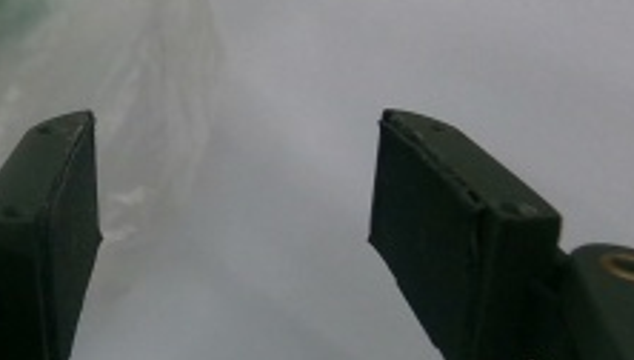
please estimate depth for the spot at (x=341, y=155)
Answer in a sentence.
The range from the camera to the spot at (x=341, y=155) is 19.2 centimeters.
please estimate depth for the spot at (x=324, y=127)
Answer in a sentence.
The range from the camera to the spot at (x=324, y=127) is 19.7 centimeters.
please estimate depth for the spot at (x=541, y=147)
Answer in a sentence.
The range from the camera to the spot at (x=541, y=147) is 19.3 centimeters.
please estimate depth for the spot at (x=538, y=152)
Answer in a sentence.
The range from the camera to the spot at (x=538, y=152) is 19.2 centimeters.
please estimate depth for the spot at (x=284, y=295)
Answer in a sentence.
The range from the camera to the spot at (x=284, y=295) is 17.1 centimeters.
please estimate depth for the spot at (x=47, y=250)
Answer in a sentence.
The range from the camera to the spot at (x=47, y=250) is 6.7 centimeters.
